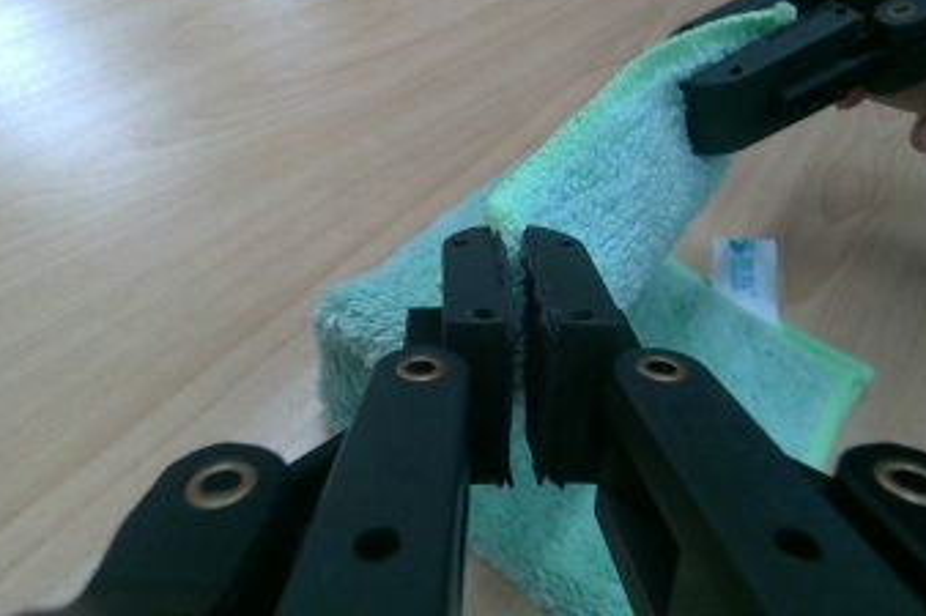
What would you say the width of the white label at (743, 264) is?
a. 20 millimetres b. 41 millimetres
a.
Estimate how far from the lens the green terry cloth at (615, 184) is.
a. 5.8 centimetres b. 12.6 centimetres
b.
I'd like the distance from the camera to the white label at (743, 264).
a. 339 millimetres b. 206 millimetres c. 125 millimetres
b.
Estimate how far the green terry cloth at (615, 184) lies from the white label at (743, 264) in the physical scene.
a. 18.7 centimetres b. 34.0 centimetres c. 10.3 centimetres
c.
